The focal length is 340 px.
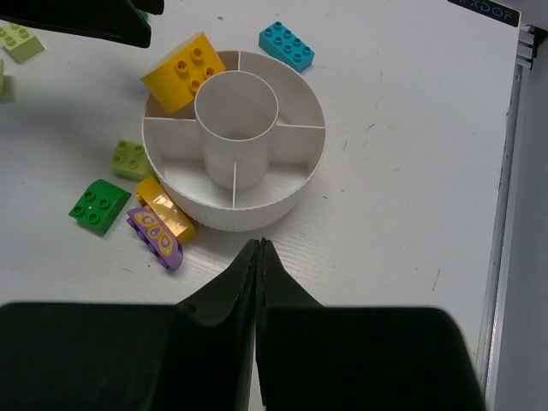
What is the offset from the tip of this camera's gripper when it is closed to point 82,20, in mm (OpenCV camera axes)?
(-109, -131, 50)

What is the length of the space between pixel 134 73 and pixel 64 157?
123 mm

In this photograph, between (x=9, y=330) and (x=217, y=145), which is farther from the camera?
(x=217, y=145)

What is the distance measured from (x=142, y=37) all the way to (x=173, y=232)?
15.8 cm

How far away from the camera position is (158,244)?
11.57 inches

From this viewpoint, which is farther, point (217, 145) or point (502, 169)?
point (502, 169)

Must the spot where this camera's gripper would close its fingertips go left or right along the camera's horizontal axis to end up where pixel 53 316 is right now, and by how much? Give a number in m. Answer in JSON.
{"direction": "left", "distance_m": 0.016}

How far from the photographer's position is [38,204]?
1.064 feet

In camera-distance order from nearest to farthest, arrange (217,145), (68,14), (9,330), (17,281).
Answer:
(9,330) → (68,14) → (217,145) → (17,281)

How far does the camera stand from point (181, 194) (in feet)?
0.827

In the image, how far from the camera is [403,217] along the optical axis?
364 millimetres

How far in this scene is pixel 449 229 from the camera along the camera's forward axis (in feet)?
1.199

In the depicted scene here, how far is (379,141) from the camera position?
39.1 centimetres

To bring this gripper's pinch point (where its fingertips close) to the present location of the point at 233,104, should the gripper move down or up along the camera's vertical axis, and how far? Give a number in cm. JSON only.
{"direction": "up", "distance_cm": 10.5}

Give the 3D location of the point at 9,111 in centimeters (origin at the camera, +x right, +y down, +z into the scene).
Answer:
(-28.0, -10.5, 35.1)

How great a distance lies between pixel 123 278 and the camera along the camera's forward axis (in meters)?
0.312

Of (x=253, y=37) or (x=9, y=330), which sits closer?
(x=9, y=330)

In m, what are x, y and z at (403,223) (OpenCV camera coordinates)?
(0.140, 0.014, 0.362)

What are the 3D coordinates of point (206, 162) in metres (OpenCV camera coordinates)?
(-0.060, -0.043, 0.299)

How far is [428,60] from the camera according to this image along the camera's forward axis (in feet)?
1.445

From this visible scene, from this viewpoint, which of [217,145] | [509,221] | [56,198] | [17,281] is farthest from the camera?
[509,221]

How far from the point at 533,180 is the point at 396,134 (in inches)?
7.23

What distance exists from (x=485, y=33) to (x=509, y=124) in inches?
5.69

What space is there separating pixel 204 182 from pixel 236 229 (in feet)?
0.196

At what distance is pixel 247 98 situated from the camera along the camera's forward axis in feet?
0.901

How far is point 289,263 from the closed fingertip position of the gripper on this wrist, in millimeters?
189

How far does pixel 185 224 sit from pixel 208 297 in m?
0.229
